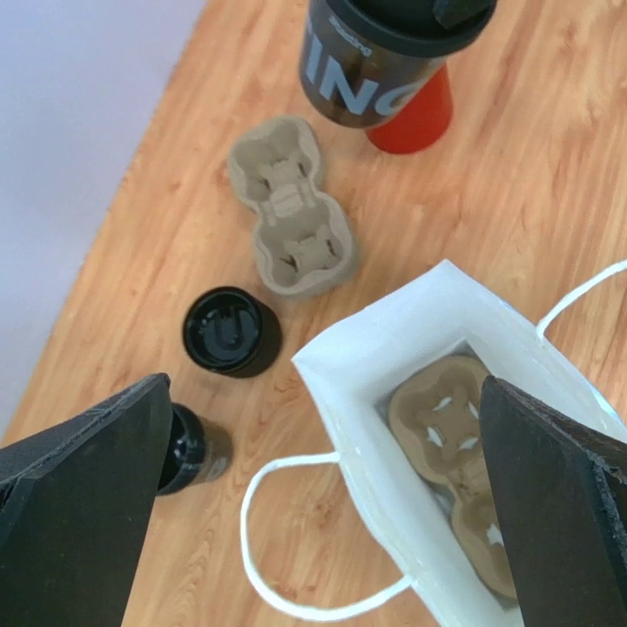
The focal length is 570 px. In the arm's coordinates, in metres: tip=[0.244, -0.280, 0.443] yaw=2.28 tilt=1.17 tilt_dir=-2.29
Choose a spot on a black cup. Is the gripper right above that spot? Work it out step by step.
Black cup: pixel (378, 44)
Where the gripper would land: (464, 457)
Gap right in the image: about 0.003 m
Gap up in the image: about 0.160 m
Image right, in the arm's axes = (cos(yaw), sin(yaw)) = (cos(2.28), sin(2.28)) = (-0.651, 0.759)
Image up, in the arm's axes = (-sin(yaw), cos(yaw)) = (-0.759, -0.651)
Move = gap right * image right + gap up * image up = 0.003 * (-0.651, 0.759) + 0.160 * (-0.759, -0.651) = (-0.123, -0.102) m
Goal = tip + move = (0.244, -0.280) + (-0.123, -0.102) = (0.121, -0.382) m
Distance to move = sqrt((-0.123)^2 + (-0.102)^2) = 0.160 m
Lined up (within 0.02 m)? 0.160 >= 0.02, so no
